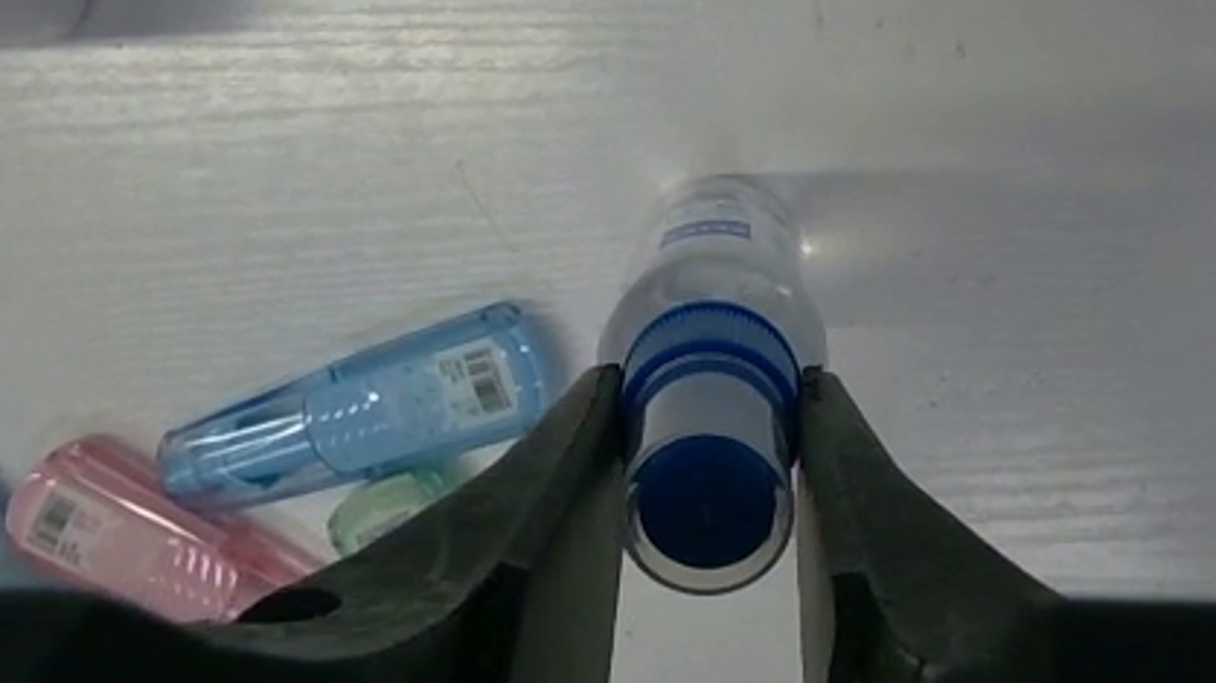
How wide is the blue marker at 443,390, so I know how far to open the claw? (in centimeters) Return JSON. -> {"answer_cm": 2.4}
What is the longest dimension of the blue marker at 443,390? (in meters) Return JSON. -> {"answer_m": 0.084}
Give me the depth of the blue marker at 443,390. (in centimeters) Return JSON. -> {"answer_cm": 22.6}
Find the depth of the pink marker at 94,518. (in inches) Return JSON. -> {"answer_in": 9.1}
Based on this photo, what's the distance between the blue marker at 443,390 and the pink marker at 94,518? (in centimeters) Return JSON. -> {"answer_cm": 7.9}
